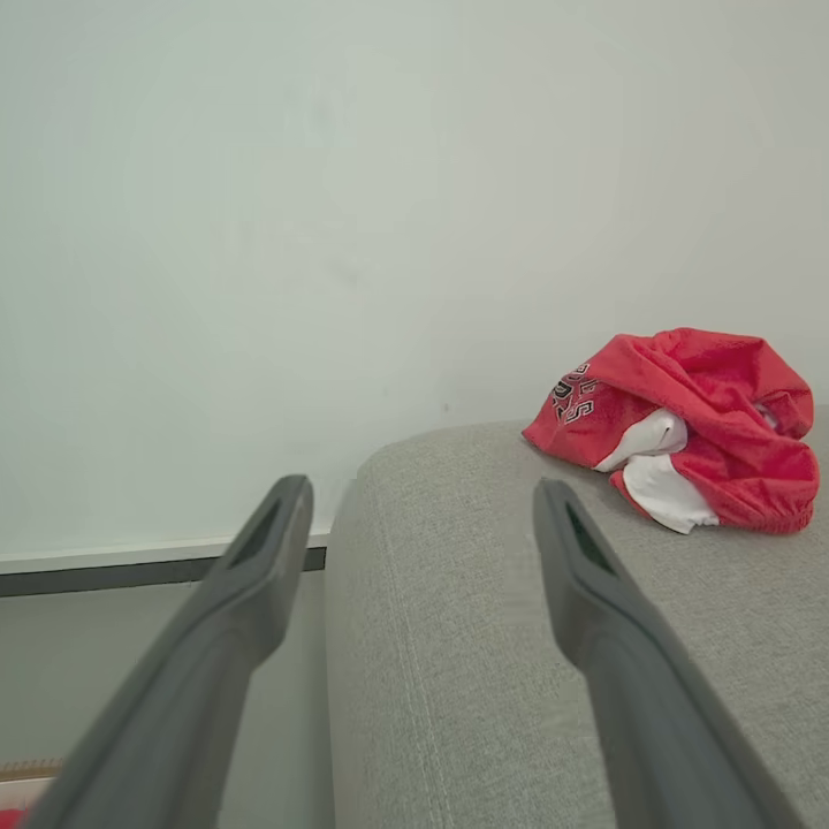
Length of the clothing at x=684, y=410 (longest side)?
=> 20.0 centimeters.
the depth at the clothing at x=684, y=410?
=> 34.1 centimeters.
